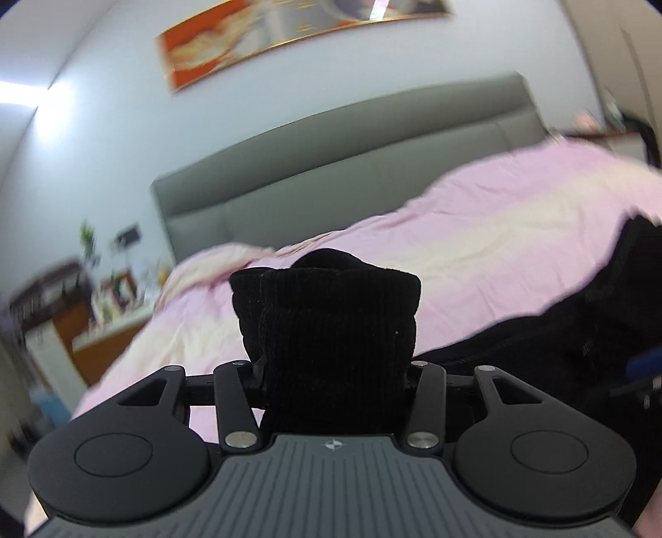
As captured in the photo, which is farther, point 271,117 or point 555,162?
point 271,117

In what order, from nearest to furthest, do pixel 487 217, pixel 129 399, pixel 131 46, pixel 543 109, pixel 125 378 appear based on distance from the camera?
pixel 129 399 → pixel 125 378 → pixel 487 217 → pixel 131 46 → pixel 543 109

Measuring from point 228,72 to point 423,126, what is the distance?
35.86 inches

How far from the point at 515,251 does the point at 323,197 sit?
744 mm

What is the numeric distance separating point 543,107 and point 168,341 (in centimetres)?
203.8

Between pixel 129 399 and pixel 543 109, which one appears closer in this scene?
pixel 129 399

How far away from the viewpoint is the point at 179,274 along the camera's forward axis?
0.853 metres

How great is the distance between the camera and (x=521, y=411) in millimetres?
63

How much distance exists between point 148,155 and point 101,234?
1.576 feet

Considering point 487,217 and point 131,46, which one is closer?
point 487,217

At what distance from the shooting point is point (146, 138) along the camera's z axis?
46.49 inches

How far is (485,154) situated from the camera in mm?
1123

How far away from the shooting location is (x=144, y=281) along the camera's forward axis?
4.335 feet

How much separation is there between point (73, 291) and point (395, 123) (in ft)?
5.884

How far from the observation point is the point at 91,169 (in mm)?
1180

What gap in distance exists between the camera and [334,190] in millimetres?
1122

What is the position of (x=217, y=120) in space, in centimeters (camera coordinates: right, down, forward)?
(-52.3, -70.5, 119.9)

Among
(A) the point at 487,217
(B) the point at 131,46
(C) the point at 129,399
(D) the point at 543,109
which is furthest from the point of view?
(D) the point at 543,109

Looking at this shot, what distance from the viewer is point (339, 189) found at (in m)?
1.122

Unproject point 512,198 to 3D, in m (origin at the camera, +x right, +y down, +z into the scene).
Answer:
(0.518, -0.227, 0.769)

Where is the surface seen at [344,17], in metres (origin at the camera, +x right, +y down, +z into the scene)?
(0.053, -1.228, 1.084)

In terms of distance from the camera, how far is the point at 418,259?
663 millimetres

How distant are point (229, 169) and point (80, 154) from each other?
38.72 inches
